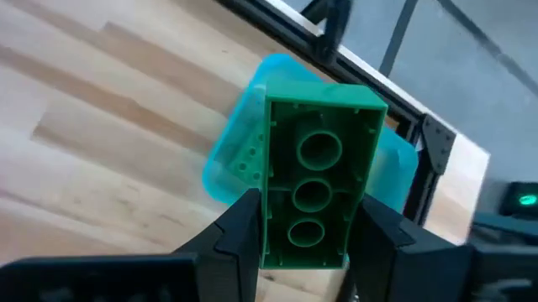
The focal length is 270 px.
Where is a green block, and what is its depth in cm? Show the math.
Location: (324, 117)
Endpoints: (263, 173), (366, 179)
Span in the image = sqrt((366 - 263)^2 + (179 - 173)^2) = 103 px
Actual span ≈ 3.1 cm
Distance from the camera = focal length * actual span / span in the image = 270 * 3.1 / 103 = 8.1 cm
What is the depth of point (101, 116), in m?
0.23
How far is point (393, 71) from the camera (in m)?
1.48
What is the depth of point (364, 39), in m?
1.40
